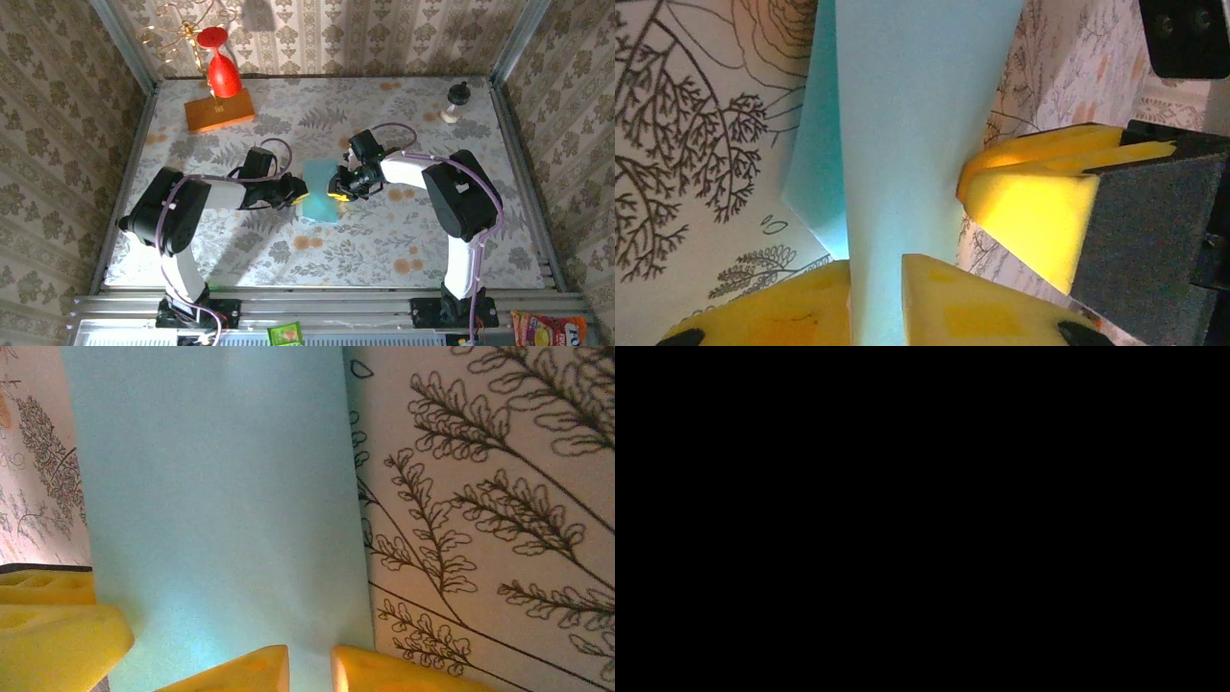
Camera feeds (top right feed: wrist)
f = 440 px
The sheet seen at <915, 16>, left or right of the fingertips, and how much, in m? Number only. Use signs: + is right.
0.008

How far ahead of the fingertips is the sheet seen at <915, 16>, measured along the gripper's pointing direction, in m? Number only.
0.037

Self-check: in my camera frame, up or down to aim at the sheet seen at <915, 16>?
up

